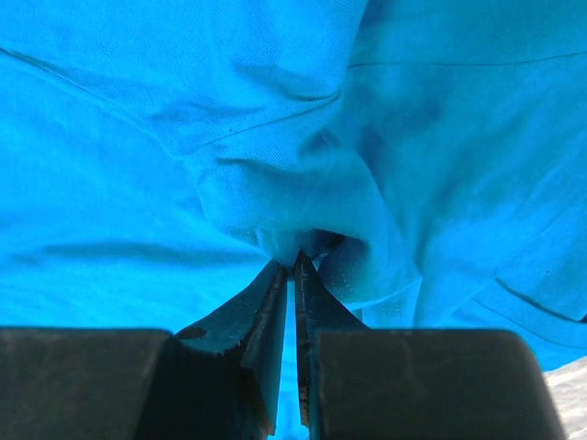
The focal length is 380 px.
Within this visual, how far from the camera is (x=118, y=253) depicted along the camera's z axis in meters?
0.185

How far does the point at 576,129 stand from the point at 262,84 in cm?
12.2

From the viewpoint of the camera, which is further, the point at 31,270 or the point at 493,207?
the point at 31,270

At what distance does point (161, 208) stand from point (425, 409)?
6.12 inches

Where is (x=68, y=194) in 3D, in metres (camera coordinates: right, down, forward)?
(-0.097, -0.011, 0.165)

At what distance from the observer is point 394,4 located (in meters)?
0.119

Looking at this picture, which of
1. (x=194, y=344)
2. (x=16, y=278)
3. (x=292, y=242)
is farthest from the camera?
(x=16, y=278)

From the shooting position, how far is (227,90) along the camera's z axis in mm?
127

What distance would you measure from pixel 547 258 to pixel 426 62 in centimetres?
12.4

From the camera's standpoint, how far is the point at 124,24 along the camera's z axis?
0.397 feet

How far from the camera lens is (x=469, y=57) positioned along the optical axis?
0.128 m

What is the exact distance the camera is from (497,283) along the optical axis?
19.8cm

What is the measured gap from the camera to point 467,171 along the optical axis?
0.157m

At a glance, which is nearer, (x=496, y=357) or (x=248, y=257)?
(x=496, y=357)

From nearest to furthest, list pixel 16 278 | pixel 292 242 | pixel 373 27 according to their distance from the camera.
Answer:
pixel 373 27 < pixel 292 242 < pixel 16 278

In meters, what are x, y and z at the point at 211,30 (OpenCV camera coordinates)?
(-0.025, -0.059, 0.117)

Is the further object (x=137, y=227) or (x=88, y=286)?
(x=88, y=286)

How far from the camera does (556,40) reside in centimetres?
12.1

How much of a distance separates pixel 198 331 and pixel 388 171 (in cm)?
10.9

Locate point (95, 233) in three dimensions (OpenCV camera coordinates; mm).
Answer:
(-92, 6, 179)

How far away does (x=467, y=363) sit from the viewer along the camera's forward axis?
3.2 cm

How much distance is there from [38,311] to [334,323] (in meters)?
0.211

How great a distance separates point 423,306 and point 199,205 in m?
0.133
